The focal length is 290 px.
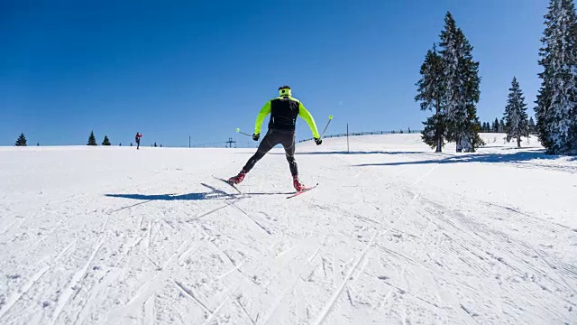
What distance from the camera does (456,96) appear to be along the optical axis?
29.2 m

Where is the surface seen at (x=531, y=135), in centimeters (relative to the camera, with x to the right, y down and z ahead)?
(6528, -715, 7906)

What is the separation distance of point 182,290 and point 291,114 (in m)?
4.73

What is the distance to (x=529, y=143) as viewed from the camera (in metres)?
59.9

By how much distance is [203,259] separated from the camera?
2.92 metres

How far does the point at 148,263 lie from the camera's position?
2.85m

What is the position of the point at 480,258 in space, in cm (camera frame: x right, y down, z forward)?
(193, 97, 297)

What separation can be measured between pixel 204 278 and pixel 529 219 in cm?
454

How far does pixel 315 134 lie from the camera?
23.2 feet

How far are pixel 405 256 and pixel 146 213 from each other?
3679 millimetres

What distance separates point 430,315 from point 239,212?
10.3 feet

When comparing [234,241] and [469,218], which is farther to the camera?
[469,218]

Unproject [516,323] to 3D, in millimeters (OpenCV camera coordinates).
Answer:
(1525, 1078, 1972)

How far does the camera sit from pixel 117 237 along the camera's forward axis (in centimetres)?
347

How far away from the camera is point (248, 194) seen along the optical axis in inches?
242

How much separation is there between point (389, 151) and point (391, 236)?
26.3 metres

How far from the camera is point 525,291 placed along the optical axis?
2361mm

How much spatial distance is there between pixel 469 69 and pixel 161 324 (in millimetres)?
35180

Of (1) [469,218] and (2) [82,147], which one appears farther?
(2) [82,147]

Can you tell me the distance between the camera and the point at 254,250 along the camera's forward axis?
318 cm

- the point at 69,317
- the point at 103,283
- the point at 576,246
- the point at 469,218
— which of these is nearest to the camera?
the point at 69,317

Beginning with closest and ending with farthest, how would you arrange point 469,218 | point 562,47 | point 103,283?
point 103,283 < point 469,218 < point 562,47

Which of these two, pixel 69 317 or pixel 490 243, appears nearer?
pixel 69 317
